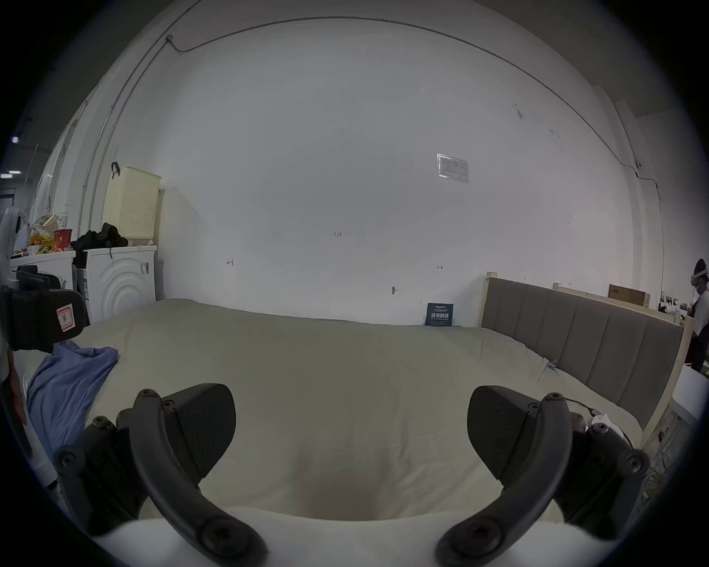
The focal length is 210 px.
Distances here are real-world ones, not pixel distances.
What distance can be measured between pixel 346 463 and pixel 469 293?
119.8 centimetres

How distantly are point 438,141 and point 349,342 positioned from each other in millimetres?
1283

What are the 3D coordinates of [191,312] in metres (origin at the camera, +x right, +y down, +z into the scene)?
(-0.868, 0.149, 0.895)

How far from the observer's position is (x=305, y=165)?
1064 mm

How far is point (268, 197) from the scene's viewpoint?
1.08 m

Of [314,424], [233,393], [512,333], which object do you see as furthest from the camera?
[512,333]

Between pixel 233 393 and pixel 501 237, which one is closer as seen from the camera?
pixel 233 393

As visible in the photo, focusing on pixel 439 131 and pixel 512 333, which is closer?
pixel 512 333

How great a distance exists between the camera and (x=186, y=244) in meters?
1.09

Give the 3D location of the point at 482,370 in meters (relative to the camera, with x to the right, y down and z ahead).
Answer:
(0.438, 0.297, 0.594)

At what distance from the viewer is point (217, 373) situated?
471mm

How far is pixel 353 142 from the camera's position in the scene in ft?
3.45

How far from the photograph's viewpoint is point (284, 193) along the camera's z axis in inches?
42.63

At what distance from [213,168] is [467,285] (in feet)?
5.91

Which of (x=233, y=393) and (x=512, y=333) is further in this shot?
(x=512, y=333)

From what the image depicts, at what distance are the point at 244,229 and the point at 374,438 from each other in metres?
1.20

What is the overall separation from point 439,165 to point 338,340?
1.14 metres

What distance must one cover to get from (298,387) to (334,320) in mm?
623

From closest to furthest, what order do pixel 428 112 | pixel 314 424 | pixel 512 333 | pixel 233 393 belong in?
pixel 314 424, pixel 233 393, pixel 512 333, pixel 428 112

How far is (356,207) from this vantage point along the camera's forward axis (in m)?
1.11

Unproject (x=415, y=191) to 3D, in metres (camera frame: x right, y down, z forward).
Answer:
(0.351, -0.532, 1.103)

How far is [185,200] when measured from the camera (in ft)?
3.45

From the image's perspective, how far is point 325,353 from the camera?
0.70m
